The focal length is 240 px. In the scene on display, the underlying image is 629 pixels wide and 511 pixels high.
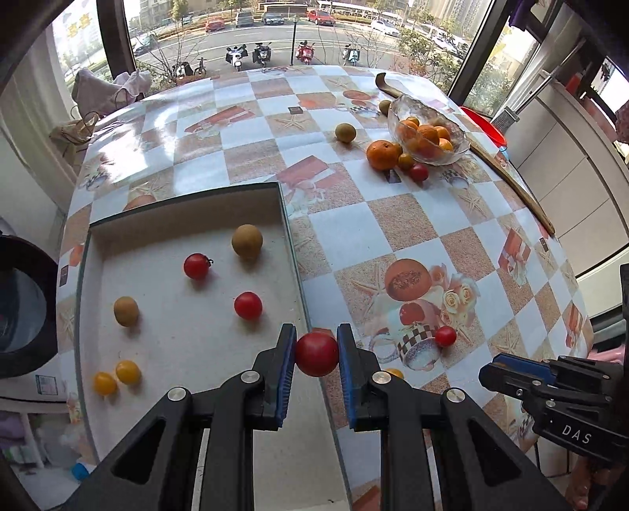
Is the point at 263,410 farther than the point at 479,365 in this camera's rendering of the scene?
No

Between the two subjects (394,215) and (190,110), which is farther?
(190,110)

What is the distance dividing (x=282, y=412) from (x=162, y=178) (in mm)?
287

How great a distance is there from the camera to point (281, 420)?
67 millimetres

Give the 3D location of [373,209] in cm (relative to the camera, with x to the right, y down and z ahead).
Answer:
(6.0, -6.3, 24.7)

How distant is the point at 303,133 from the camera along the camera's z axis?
0.936 feet

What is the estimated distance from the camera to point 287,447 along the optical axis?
14.9 cm

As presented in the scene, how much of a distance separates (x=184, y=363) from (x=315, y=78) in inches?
19.23

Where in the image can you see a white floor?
[47, 414]

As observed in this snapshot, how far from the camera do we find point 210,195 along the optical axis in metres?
0.197

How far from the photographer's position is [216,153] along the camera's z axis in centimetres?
25.6

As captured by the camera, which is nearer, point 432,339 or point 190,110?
point 432,339

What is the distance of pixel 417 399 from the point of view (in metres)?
0.065

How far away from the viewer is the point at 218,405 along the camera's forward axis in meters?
0.063

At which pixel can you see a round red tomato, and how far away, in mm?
(317, 354), 107 mm

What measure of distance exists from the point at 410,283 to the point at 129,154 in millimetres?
407

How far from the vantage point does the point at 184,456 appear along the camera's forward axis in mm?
46

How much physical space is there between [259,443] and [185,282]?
14.7 cm

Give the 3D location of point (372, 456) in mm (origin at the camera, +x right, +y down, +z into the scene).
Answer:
(46, 157, 154)
